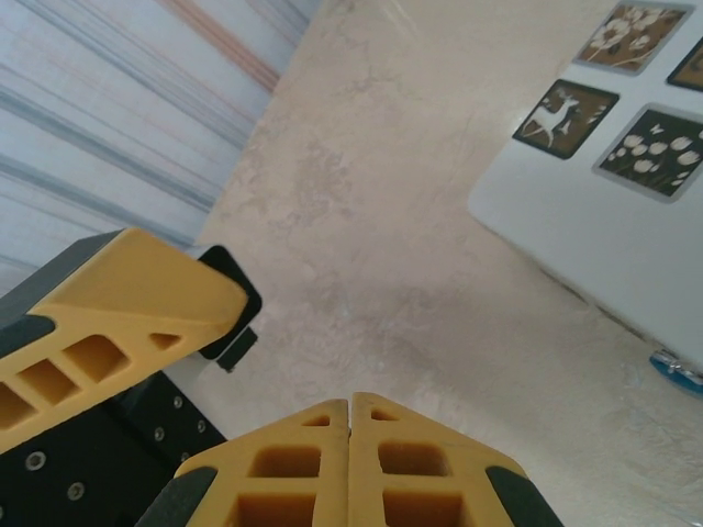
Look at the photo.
- Looking at this photo, what's the depth of pixel (23, 79) (meters)? Just the number.
= 0.510
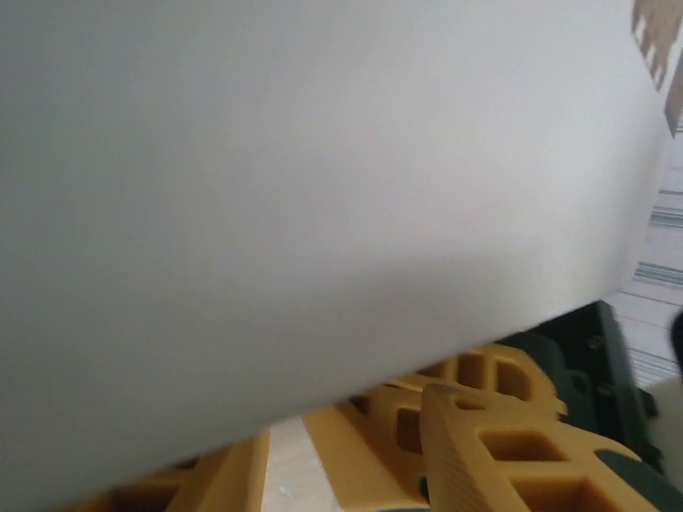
- Looking at this photo, what's the depth of pixel (400, 385) (meters)? Just the number.
= 0.107
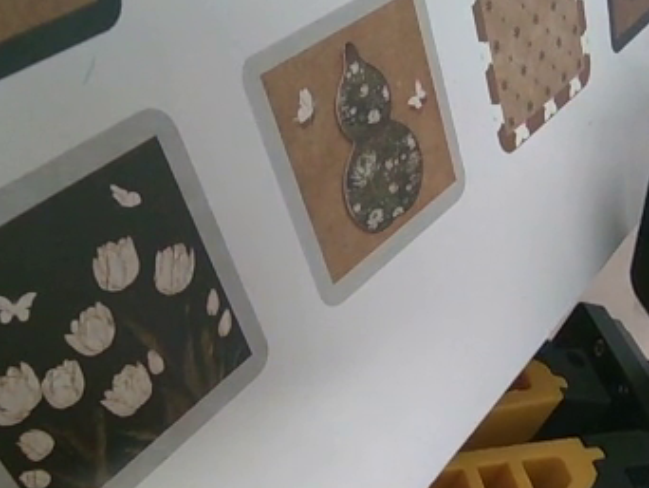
- Looking at this photo, what's the depth of pixel (143, 460) (meters)? Just the number.
= 0.088
